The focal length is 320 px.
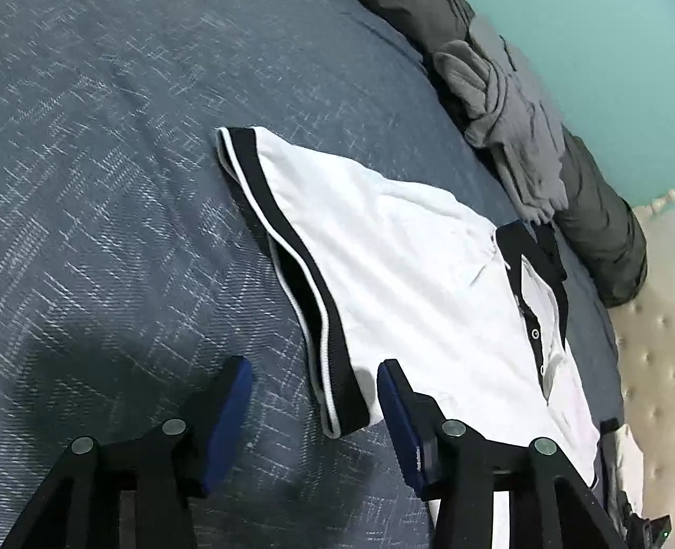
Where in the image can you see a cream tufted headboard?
(669,367)

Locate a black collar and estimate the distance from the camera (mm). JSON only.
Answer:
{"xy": [538, 256], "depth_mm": 417}

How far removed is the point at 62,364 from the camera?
0.072 meters

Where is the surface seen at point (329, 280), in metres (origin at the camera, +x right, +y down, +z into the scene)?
(-0.004, 0.003, 0.151)

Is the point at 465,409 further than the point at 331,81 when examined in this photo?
No

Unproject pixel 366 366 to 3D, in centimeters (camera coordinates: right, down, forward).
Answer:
(1.3, 4.2, 14.3)

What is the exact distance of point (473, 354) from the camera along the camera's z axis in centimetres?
20.6

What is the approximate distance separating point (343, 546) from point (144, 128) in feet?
0.702

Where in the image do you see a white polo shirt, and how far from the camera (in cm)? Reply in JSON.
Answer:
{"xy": [417, 256], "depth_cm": 20.1}

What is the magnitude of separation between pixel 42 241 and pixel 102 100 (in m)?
0.080

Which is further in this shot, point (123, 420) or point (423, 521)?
point (423, 521)

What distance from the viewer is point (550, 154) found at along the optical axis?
0.617 metres

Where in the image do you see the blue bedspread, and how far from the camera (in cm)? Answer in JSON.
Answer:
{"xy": [48, 182], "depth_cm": 8.4}

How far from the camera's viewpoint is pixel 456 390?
17.9 cm

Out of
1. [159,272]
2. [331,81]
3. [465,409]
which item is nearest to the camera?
[159,272]

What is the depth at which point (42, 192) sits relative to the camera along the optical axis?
81 mm

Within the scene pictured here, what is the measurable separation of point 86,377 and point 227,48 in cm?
22.9

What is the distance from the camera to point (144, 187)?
0.367ft

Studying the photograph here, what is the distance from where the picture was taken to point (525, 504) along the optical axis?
0.052m

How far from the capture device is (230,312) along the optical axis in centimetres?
11.9

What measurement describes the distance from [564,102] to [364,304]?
3.606 ft
